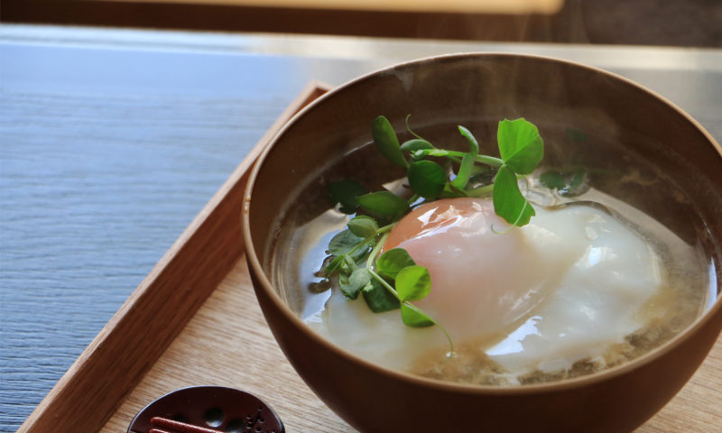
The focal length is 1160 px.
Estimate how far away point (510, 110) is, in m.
0.328
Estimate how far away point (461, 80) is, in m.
0.323
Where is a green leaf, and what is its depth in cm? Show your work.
Location: (510, 198)
Edge pixels: (499, 169), (521, 225)
Apparent size = sqrt((521 - 499)^2 + (225 - 169)^2) = 60 px
Actual size ≈ 1.5 cm
Distance = focal length * actual size / apparent size = 1160 * 1.5 / 60 = 29.0 cm
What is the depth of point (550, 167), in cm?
32.1
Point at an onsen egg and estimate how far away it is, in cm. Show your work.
Location: (509, 288)
Edge pixels: (309, 320), (658, 269)
Apparent size = sqrt((658 - 309)^2 + (320 - 269)^2) = 353 px
Actual size ≈ 8.6 cm
Distance = focal length * actual size / apparent size = 1160 * 8.6 / 353 = 28.3 cm
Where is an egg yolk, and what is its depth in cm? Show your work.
Location: (473, 265)
Edge pixels: (408, 215), (531, 308)
Apparent size = sqrt((531 - 408)^2 + (308 - 215)^2) = 154 px
Actual size ≈ 3.8 cm
Distance = focal length * actual size / apparent size = 1160 * 3.8 / 154 = 28.6 cm
